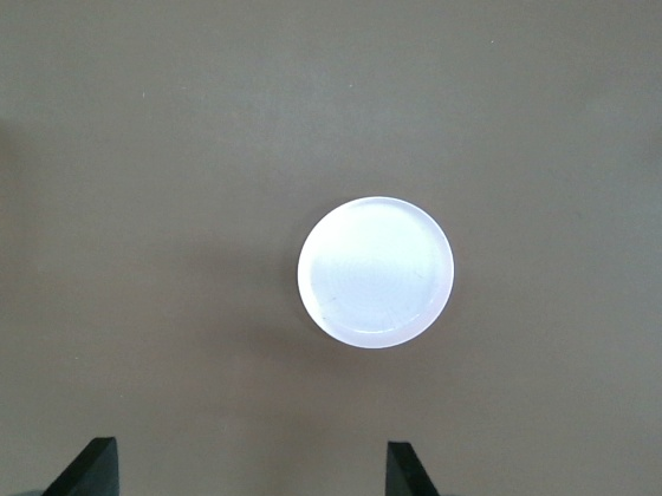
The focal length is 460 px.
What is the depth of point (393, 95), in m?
0.519
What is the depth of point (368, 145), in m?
0.532
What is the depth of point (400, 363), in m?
0.586
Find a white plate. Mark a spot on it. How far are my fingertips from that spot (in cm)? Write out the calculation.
Where the fingertips would meet: pixel (256, 451), depth ≈ 16.4 cm
White plate: pixel (376, 265), depth ≈ 55.6 cm
Ahead = object depth - fingertip depth = 55.6 - 16.4 = 39.2 cm
Right of the fingertips ≈ 12.0 cm
Down from the fingertips ≈ -8.4 cm
Straight-line distance = sqrt(ahead^2 + right^2 + down^2) = sqrt(39.2^2 + 12.0^2 + (-8.4)^2) = 41.8 cm
